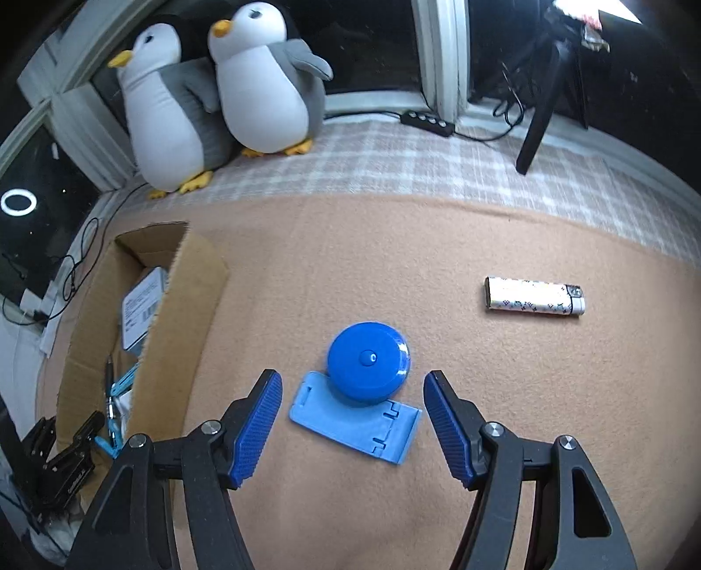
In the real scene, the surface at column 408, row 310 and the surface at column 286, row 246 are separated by 11.7 centimetres, point to point.
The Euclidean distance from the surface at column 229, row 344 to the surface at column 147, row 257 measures 16.6 centimetres.
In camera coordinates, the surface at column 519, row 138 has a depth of 23.9 centimetres.
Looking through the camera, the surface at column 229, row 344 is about 19.5 centimetres away.
